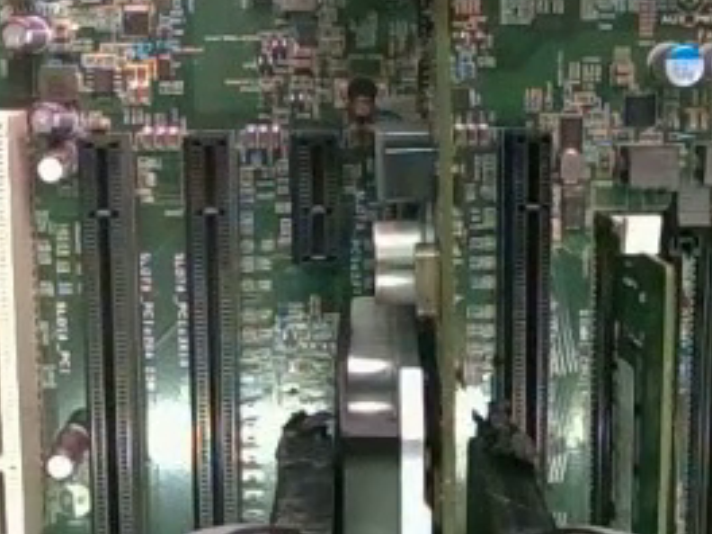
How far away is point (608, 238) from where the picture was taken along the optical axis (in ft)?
0.70

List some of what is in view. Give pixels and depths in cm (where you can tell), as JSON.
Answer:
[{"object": "gpu", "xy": [403, 287]}, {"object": "motherboard", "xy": [195, 55], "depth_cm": 20.5}]

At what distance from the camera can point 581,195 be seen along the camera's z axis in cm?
21.2

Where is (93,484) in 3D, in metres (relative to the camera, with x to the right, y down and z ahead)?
(-0.053, 0.043, 0.221)

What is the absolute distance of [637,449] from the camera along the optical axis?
21.9 cm

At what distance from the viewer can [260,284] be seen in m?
0.21

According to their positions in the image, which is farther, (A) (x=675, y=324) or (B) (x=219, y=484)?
(B) (x=219, y=484)

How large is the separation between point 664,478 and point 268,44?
4.52 inches

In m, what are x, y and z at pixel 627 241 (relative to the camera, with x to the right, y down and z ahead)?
(0.050, -0.005, 0.196)

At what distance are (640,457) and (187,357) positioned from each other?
0.306 ft

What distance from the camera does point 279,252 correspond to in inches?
8.40

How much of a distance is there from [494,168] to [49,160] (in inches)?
3.37

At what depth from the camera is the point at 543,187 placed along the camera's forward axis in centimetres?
20.9

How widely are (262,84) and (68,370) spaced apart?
70mm

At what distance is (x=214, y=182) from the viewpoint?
21.0cm

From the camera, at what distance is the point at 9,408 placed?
20.8cm
